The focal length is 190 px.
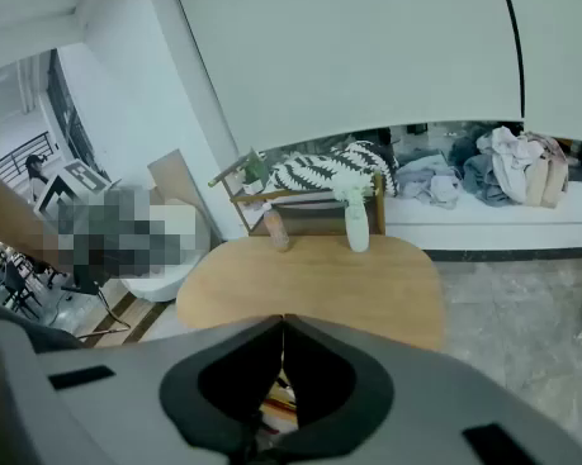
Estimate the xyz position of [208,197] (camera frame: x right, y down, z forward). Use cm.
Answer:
(-65.5, -28.0, 144.0)

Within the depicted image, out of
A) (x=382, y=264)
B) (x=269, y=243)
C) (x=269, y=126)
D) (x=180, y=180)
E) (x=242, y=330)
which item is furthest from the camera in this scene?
(x=180, y=180)

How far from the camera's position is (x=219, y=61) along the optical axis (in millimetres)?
906

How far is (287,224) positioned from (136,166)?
186.6cm

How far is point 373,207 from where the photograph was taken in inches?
28.40

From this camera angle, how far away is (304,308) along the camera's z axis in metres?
0.563

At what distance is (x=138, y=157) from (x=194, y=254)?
1.213 meters

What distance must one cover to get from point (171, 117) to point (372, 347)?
5.125ft

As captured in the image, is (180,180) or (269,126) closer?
(269,126)

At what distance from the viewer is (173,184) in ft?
4.960

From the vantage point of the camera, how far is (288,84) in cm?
88.8

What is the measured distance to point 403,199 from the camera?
3.107 ft

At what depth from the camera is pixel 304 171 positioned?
65.3 centimetres

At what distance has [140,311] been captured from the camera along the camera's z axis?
1255 mm

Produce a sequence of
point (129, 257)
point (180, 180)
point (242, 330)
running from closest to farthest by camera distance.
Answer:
point (242, 330) → point (129, 257) → point (180, 180)

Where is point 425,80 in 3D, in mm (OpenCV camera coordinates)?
(626, -693, 633)

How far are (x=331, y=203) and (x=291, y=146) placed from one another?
509mm

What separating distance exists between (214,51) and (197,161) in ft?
2.476

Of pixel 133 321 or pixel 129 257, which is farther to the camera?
pixel 133 321

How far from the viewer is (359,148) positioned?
0.619m

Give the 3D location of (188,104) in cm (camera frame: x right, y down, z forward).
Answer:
(-63.3, -78.8, 96.0)

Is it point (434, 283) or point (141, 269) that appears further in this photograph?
point (434, 283)

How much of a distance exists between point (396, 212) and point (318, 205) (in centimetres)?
42.7
